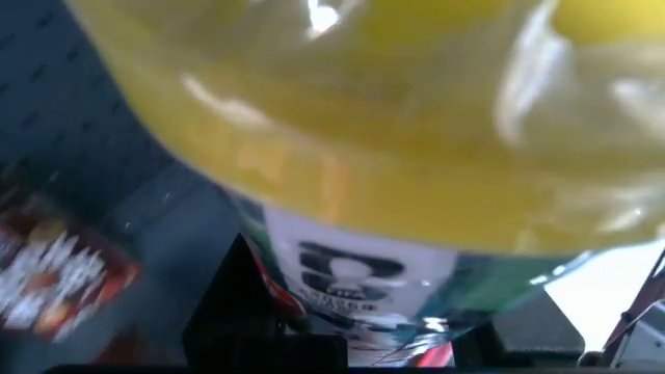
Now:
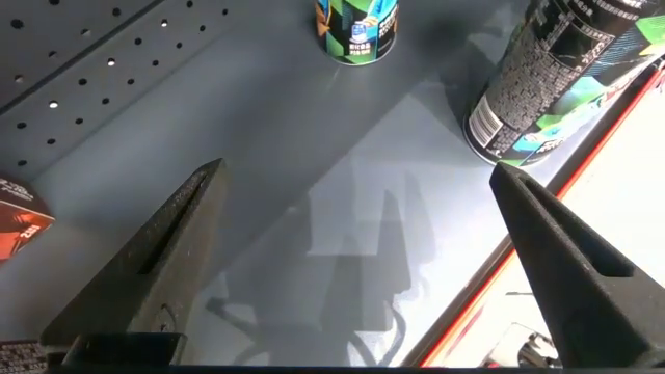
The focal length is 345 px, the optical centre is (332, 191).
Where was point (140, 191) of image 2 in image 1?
[207, 251]
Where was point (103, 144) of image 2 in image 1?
[178, 217]
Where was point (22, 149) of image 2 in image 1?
[126, 221]
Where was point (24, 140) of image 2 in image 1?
[129, 215]
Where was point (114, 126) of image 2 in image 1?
[186, 203]
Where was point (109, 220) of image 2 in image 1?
[185, 273]
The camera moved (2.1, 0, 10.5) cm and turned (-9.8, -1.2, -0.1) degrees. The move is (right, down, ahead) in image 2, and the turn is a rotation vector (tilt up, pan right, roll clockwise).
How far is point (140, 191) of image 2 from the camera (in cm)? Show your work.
In image 1: (207, 251)
Lens distortion: small
With the camera's turn undone = (207, 251) rotated by (9.8, 1.2, 0.1) degrees = (217, 191)
Parallax in x = 217 − 140 = 77 px
Pixels from centre = 217 − 332 = -115 px
Depth = (focal length × move right − pixels from centre × move ahead) / parallax = (345 × 2.1 − (-115) × 10.5) / 77 = (724.5 − (-1207.5)) / 77 = 1932 / 77 = 25.1 cm
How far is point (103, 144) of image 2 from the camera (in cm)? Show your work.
In image 1: (178, 217)
Lens distortion: small
With the camera's turn undone = (178, 217) rotated by (9.8, 1.2, 0.1) degrees = (186, 158)
Parallax in x = 186 − 103 = 83 px
Pixels from centre = 186 − 332 = -146 px
Depth = (focal length × move right − pixels from centre × move ahead) / parallax = (345 × 2.1 − (-146) × 10.5) / 83 = (724.5 − (-1533)) / 83 = 2257.5 / 83 = 27.2 cm
